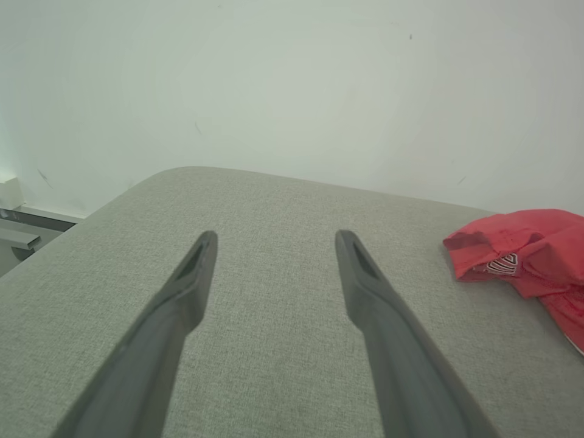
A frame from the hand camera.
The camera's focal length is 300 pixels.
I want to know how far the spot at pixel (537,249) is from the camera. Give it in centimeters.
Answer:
24 cm
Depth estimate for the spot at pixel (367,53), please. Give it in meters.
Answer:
0.56 m
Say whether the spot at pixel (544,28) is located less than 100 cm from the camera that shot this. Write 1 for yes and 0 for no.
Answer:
1
